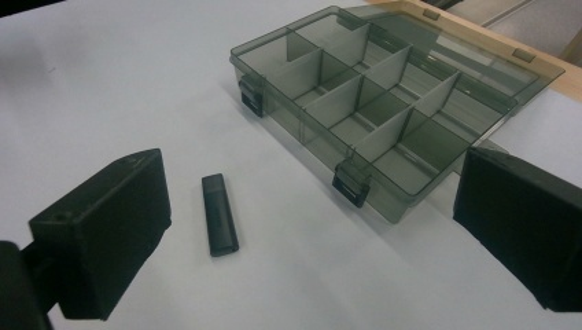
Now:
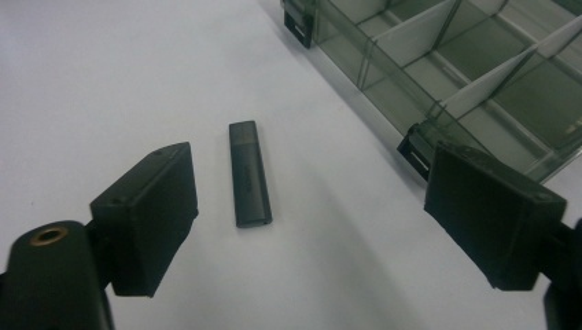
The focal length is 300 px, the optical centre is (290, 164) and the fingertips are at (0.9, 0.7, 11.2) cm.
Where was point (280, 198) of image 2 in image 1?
[244, 230]
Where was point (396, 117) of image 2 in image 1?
[330, 162]
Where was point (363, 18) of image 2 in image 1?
[300, 93]
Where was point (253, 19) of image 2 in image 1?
[218, 100]
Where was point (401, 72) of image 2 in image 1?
[323, 128]
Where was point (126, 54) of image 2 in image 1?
[116, 130]
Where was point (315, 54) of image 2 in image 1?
[266, 121]
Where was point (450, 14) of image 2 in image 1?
[359, 87]
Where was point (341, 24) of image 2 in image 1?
[281, 99]
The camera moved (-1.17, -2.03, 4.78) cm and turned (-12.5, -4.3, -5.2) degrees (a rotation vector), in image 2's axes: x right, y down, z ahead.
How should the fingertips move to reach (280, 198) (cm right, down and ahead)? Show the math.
Match in image 1: (244, 230)
Lens distortion: small
With the camera's turn undone = (244, 230) rotated by (12.5, 4.3, 5.2) degrees = (265, 160)
Disparity in y = 160 - 198 = -38 px
Pixels from centre = 160 - 164 = -4 px
Depth = (focal length * move down - pixels from centre * move ahead) / disparity = (300 * (-2.03) - (-4) * 4.78) / (-38) = (-609 - (-19.12)) / (-38) = -589.88 / (-38) = 15.5 cm
Right of the camera = (x - centre x) * depth / focal length = (280 - 290) * 15.5 / 300 = -0.5 cm
Down from the camera = (y - centre y) * depth / focal length = (198 - 164) * 15.5 / 300 = 1.8 cm
From the fingertips = (right, down, depth) - fingertips = (-0.5, 1.8, 15.5) - (0.9, 0.7, 11.2) = (-1.4, 1.1, 4.3) cm
Between the fingers? no
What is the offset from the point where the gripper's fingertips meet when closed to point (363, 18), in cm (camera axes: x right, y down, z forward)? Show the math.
Match in image 1: (300, 93)
Lens distortion: small
With the camera's turn undone = (300, 93) rotated by (12.5, 4.3, 5.2) degrees = (335, 21)
Disparity in x = 335 - 363 = -28 px
Pixels from centre = 335 - 290 = 45 px
Depth = (focal length * move right - pixels from centre * move ahead) / disparity = (300 * (-1.17) - 45 * 4.78) / (-28) = (-351 - 215.1) / (-28) = -566.1 / (-28) = 20.2 cm
Right of the camera = (x - centre x) * depth / focal length = (363 - 290) * 20.2 / 300 = 4.9 cm
Down from the camera = (y - centre y) * depth / focal length = (18 - 164) * 20.2 / 300 = -9.8 cm
From the fingertips = (right, down, depth) - fingertips = (4.9, -9.8, 20.2) - (0.9, 0.7, 11.2) = (4.0, -10.5, 9.0) cm
Between the fingers? no
